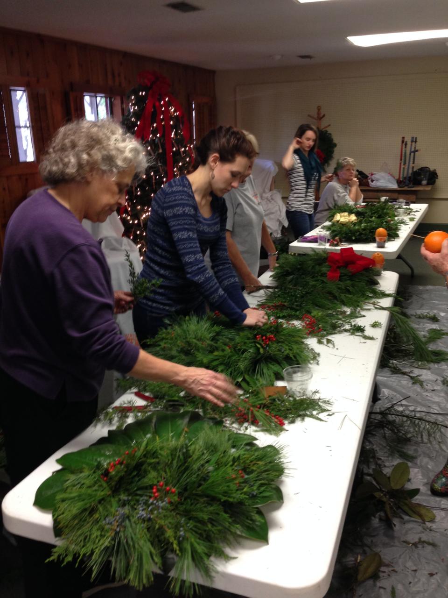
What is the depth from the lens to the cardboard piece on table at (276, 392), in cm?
148.9
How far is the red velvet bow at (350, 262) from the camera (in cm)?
260.9
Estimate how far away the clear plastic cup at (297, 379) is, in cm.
151.9
